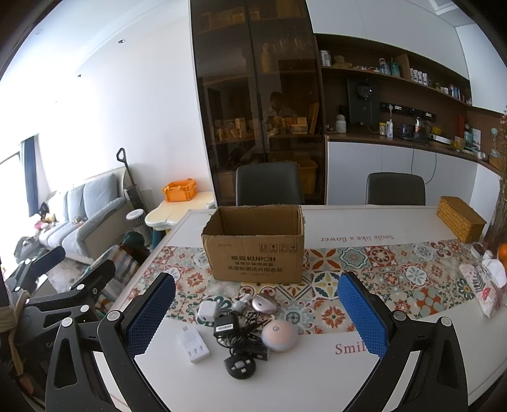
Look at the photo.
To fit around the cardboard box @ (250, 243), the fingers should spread 22.8 centimetres.
